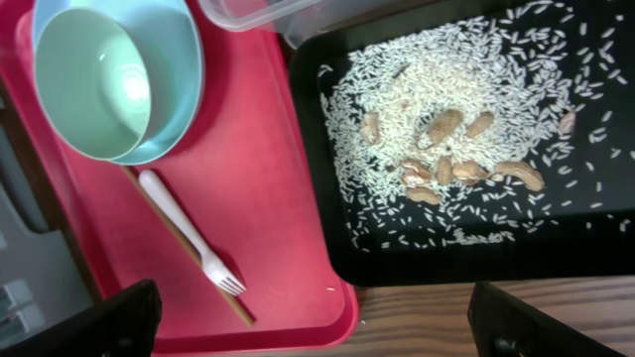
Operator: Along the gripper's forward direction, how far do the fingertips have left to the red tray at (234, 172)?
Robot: 20.1 cm
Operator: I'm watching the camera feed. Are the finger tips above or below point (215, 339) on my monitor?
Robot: above
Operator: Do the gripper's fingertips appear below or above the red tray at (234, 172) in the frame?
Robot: below
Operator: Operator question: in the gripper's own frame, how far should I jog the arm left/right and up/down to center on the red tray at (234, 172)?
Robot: 7.5 cm to the left, then 4.8 cm down
